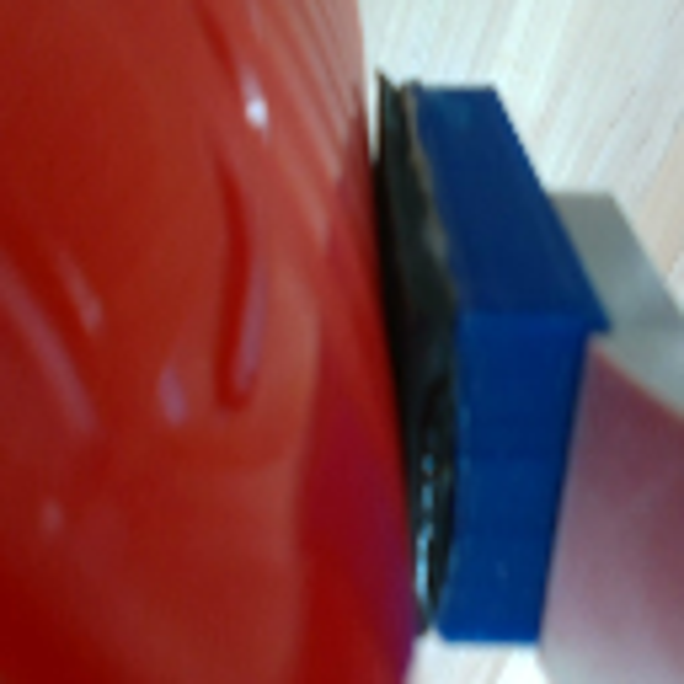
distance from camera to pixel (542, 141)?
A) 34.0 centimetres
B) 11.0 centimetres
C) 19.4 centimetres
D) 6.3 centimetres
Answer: A) 34.0 centimetres
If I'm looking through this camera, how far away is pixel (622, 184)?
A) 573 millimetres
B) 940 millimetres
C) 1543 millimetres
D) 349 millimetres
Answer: D) 349 millimetres
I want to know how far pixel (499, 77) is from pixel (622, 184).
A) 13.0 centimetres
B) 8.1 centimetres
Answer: B) 8.1 centimetres
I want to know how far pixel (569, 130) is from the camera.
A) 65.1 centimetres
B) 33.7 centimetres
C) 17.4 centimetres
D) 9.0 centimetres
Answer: B) 33.7 centimetres
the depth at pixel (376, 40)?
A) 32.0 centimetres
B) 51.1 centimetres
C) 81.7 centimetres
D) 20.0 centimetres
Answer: A) 32.0 centimetres
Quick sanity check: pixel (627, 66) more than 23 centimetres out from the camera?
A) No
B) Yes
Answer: B) Yes
